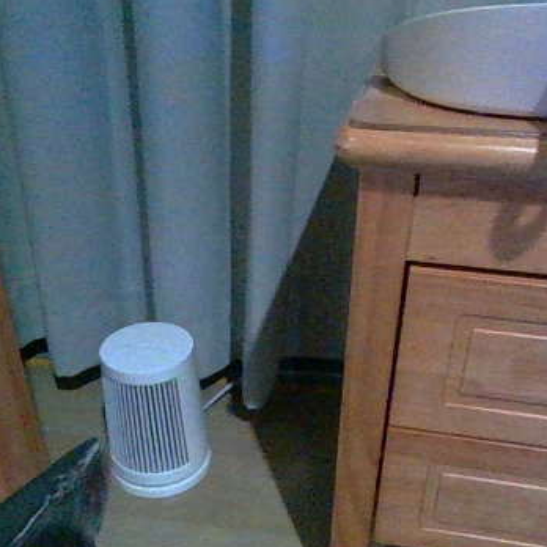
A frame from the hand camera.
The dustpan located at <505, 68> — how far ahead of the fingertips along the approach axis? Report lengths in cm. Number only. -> 34.0
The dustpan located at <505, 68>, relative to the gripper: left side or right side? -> right
